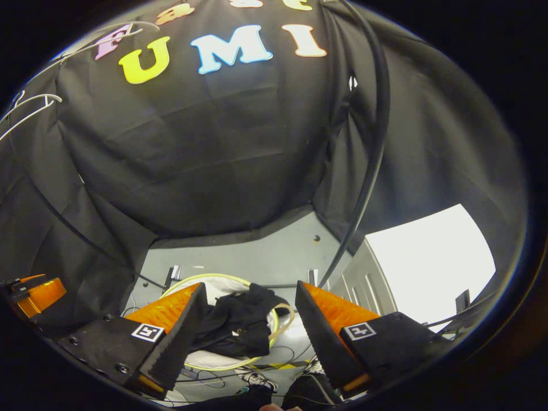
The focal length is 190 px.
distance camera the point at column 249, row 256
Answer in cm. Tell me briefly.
That's 96.5 cm.
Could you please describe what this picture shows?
A fisheye view shows a gripper with two black and orange fingers in front of a round, yellow-rimmed item with black cloth on it, with black fabric and colorful letters behind.
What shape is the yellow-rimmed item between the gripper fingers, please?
Round.
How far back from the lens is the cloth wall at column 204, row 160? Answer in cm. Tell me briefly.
77.6 cm, roughly.
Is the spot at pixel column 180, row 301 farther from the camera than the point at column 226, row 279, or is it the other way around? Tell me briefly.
The point at column 226, row 279 is further away.
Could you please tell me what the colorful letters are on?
The colorful letters are on the black fabric at the back.
